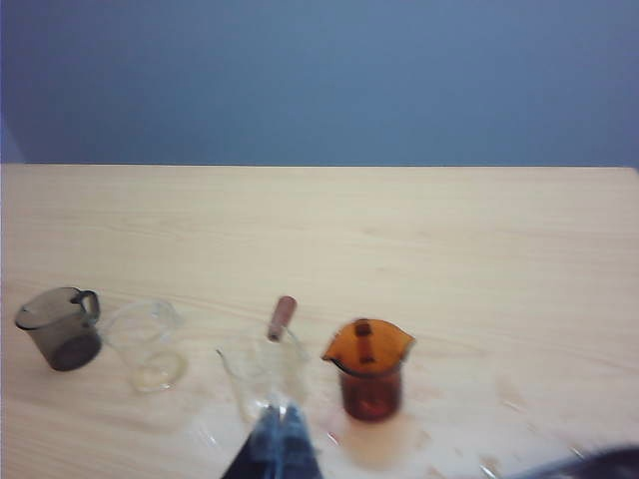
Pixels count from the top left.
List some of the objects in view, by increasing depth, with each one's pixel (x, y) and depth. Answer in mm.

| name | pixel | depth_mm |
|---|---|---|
| amber glass measuring cup | [369, 355] | 368 |
| clear glass cup | [263, 372] | 408 |
| gray glass cup | [60, 321] | 410 |
| clear glass cup | [141, 332] | 473 |

